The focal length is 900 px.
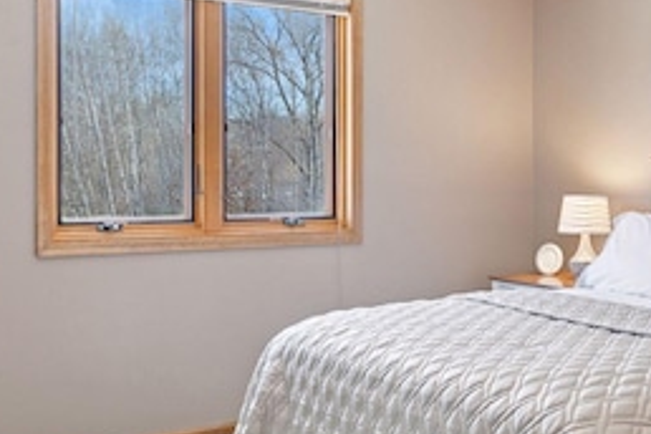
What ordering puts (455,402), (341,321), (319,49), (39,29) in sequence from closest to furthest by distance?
(455,402)
(341,321)
(39,29)
(319,49)

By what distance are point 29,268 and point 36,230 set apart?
0.50 feet

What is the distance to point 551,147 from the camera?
4845 millimetres

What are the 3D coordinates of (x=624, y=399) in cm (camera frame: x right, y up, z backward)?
(62, -38, -183)

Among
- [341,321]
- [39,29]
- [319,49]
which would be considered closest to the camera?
[341,321]

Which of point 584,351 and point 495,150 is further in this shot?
point 495,150

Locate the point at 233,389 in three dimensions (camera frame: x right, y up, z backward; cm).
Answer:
(-40, -77, -412)

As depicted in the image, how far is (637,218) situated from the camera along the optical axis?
3690mm

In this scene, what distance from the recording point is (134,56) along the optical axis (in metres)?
3.98

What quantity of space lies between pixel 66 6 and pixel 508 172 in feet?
7.95

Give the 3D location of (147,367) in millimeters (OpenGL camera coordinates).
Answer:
(-746, -636, -3929)

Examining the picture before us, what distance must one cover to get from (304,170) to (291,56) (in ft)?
1.80

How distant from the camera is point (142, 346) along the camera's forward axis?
3.92m

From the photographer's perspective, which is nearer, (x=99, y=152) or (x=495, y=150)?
(x=99, y=152)

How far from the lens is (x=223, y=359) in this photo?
4.11 meters

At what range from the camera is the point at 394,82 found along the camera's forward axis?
4.50 meters

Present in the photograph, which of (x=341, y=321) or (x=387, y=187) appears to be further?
(x=387, y=187)

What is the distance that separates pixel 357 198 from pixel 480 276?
89 centimetres

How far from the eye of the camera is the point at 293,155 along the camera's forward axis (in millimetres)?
4381

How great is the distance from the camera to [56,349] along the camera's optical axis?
3.74m

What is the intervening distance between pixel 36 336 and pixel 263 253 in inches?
41.0

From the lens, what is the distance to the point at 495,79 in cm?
483

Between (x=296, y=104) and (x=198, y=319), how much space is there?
1127mm
